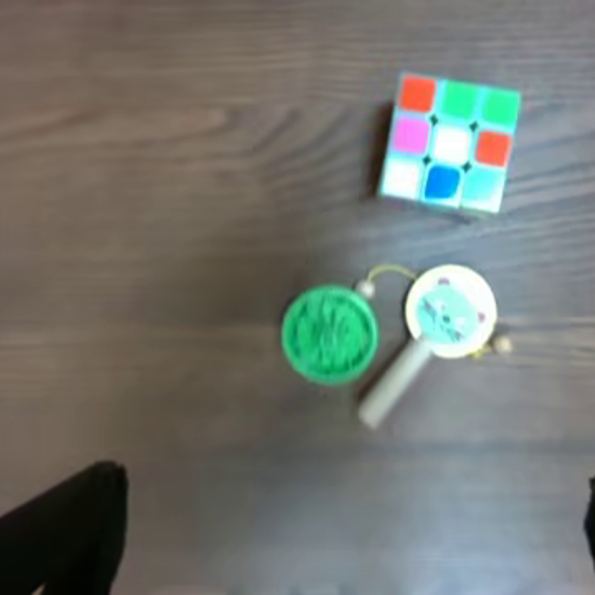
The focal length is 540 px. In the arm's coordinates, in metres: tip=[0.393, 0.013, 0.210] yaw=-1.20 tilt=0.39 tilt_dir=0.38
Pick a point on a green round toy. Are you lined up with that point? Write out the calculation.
Green round toy: at (331, 323)
Going straight down, the gripper lands at: (360, 337)
Offset right in the picture: about -0.015 m
Offset up in the picture: about 0.008 m
Picture right, in the arm's axes = (cos(yaw), sin(yaw)) = (cos(-1.20), sin(-1.20)) = (0.362, -0.932)
Picture up, in the arm's axes = (-sin(yaw), cos(yaw)) = (0.932, 0.362)
Move = offset right * picture right + offset up * picture up = -0.015 * (0.362, -0.932) + 0.008 * (0.932, 0.362) = (0.002, 0.017) m
Target = tip + move = (0.393, 0.013) + (0.002, 0.017) = (0.395, 0.030) m
Distance to move = sqrt(0.002^2 + 0.017^2) = 0.017 m
Lined up (within 0.02 m)? 0.017 < 0.02, so yes
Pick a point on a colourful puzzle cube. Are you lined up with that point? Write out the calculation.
Colourful puzzle cube: at (455, 116)
Going straight down, the gripper lands at: (360, 337)
Offset right in the picture: about 0.042 m
Offset up in the picture: about 0.106 m
Picture right, in the arm's axes = (cos(yaw), sin(yaw)) = (cos(-1.20), sin(-1.20)) = (0.362, -0.932)
Picture up, in the arm's axes = (-sin(yaw), cos(yaw)) = (0.932, 0.362)
Move = offset right * picture right + offset up * picture up = 0.042 * (0.362, -0.932) + 0.106 * (0.932, 0.362) = (0.114, -0.001) m
Target = tip + move = (0.393, 0.013) + (0.114, -0.001) = (0.507, 0.012) m
Distance to move = sqrt(0.114^2 + (-0.001)^2) = 0.114 m
Lined up (within 0.02 m)? 0.114 >= 0.02, so no
